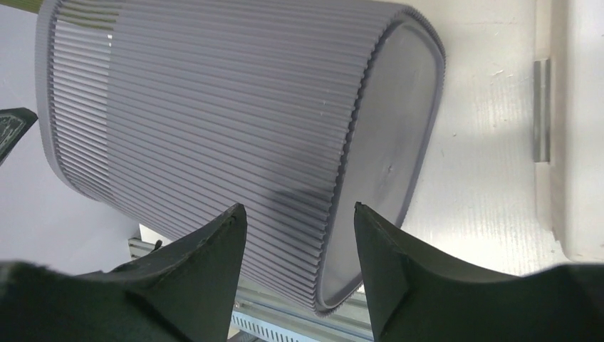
**Would pixel (552, 75) be more than 60 cm from the camera in this shot? Return a boolean.**
false

**Would pixel (435, 20) be more than 40 cm from the camera in this shot? Return a boolean.**
false

**Would pixel (293, 105) be more than 20 cm from the camera in this shot? Return a boolean.**
false

**Would pixel (469, 231) be more than 18 cm from the camera in this shot? Return a boolean.**
true

**Would pixel (334, 119) be more than 9 cm from the camera in this shot? Return a boolean.**
true

**Would pixel (487, 141) be more than 18 cm from the camera in this shot? Return a boolean.**
true

